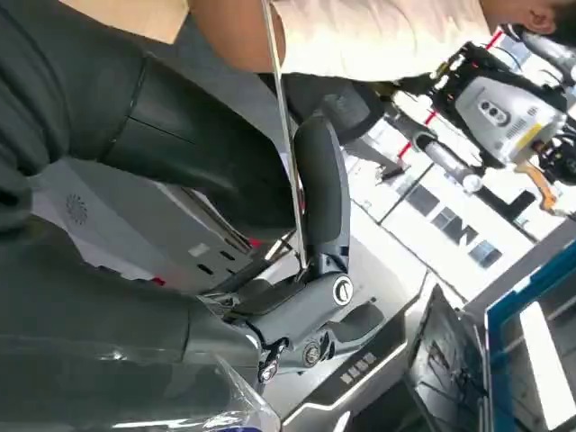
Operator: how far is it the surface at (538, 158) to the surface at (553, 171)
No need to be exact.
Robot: 0.1 m
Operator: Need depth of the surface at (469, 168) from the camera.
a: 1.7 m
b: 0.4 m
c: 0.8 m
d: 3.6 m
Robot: a
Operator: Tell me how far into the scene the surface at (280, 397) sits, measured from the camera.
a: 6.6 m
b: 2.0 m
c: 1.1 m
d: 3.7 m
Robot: a
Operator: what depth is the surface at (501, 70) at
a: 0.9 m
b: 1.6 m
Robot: b
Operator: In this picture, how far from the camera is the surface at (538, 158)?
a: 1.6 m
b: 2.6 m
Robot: a
